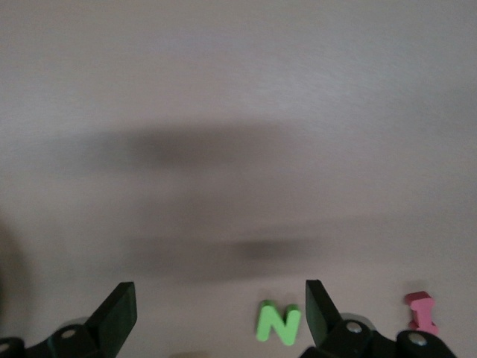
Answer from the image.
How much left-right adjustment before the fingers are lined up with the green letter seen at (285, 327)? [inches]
1.8 inches right
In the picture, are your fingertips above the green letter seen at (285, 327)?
yes
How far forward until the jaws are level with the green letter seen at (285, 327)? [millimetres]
52 millimetres
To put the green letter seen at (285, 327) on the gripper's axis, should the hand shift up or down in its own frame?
down
